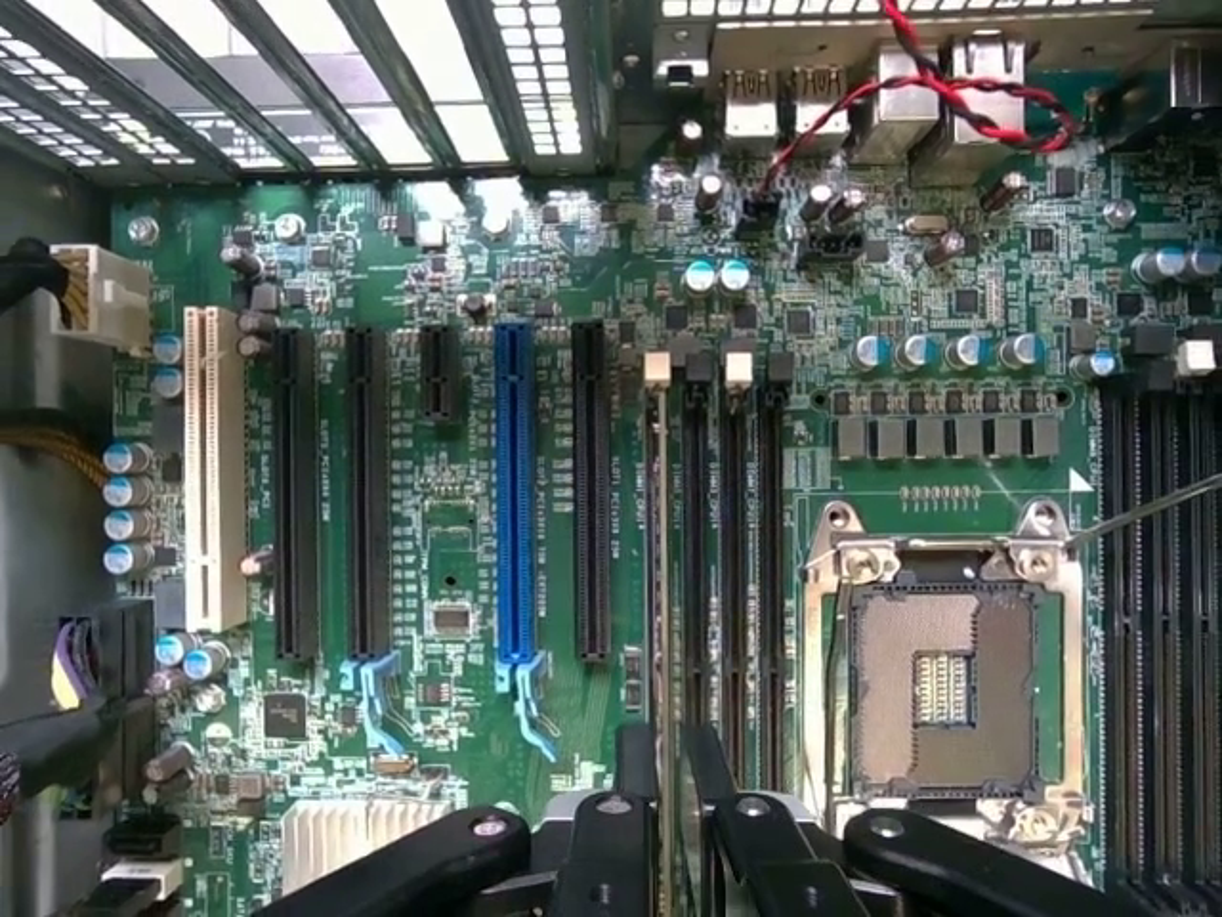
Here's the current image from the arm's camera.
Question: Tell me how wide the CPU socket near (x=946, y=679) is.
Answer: 2.0 inches, roughly.

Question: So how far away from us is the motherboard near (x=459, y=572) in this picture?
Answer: That's 8.3 inches.

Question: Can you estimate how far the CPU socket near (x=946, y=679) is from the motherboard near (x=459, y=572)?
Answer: The distance is about 5.4 inches.

